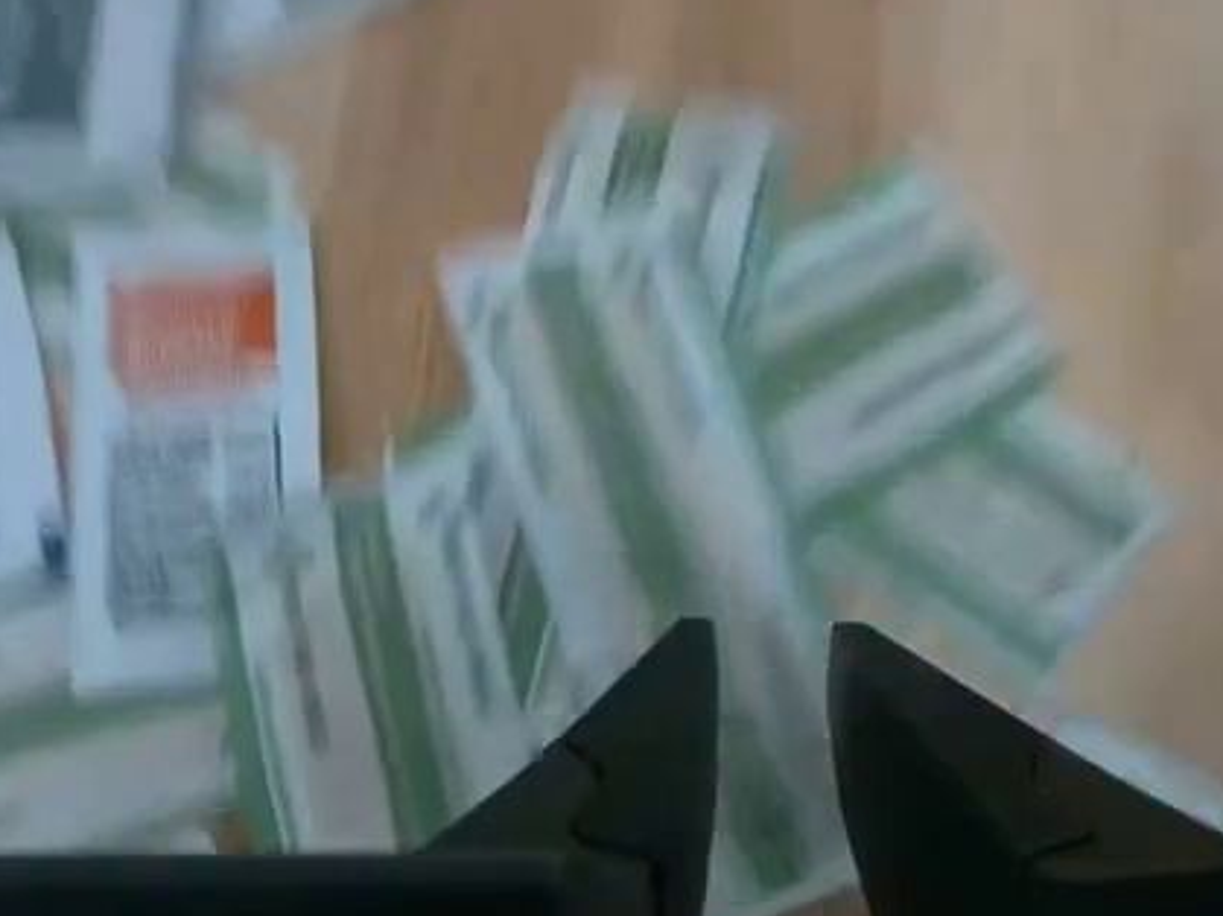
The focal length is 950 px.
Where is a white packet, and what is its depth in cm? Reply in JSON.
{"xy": [194, 348], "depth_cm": 12.4}
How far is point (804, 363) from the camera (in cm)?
12.5
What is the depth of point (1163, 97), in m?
0.14
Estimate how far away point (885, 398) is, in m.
0.12
